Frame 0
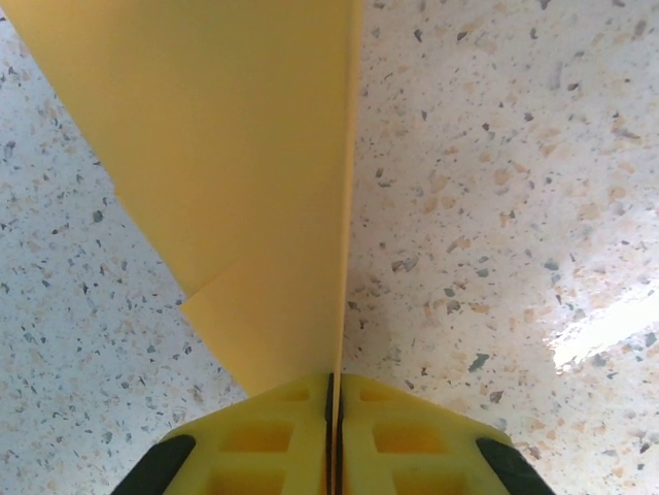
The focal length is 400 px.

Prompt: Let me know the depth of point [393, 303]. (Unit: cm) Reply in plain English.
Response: Relative to the camera, point [393, 303] sits at a depth of 9.7 cm.

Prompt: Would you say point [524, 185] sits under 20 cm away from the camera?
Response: Yes

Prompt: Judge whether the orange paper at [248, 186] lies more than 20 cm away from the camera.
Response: No

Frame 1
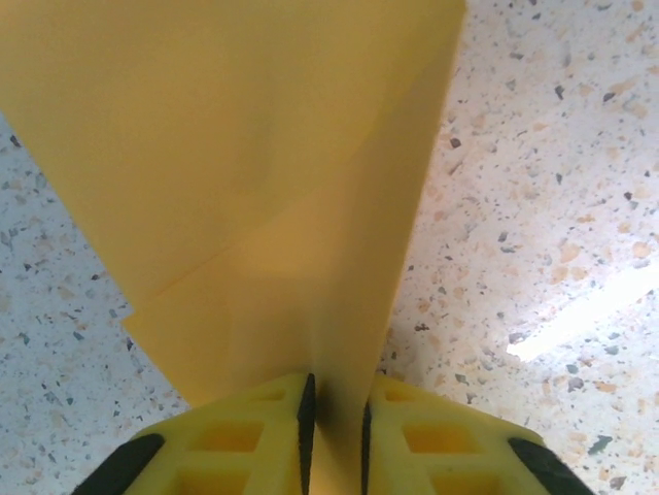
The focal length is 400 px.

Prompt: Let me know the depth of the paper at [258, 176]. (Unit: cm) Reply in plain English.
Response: The distance from the camera to the paper at [258, 176] is 9.0 cm.

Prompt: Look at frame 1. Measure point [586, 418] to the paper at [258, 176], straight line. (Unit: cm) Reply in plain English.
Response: The 3D distance between point [586, 418] and the paper at [258, 176] comes to 8.9 cm.

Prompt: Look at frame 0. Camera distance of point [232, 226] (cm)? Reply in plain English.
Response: From the lens, point [232, 226] is about 10.1 cm away.

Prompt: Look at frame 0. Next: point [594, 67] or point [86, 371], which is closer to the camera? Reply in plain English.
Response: Comparing how far point [594, 67] and point [86, 371] are from the camera, the nearer is point [594, 67].

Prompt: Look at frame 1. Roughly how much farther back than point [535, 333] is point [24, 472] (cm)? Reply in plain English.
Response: Seen from the camera, point [24, 472] lies further off than point [535, 333] by about 2.9 cm.

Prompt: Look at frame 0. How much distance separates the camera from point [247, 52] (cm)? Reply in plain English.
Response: In camera coordinates, point [247, 52] has a depth of 9.4 cm.

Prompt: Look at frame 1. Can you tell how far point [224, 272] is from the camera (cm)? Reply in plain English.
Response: Looking through the camera, point [224, 272] is about 9.4 cm away.

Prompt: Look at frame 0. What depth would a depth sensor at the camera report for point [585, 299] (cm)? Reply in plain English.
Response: Measured from the camera, point [585, 299] is 8.6 cm away.

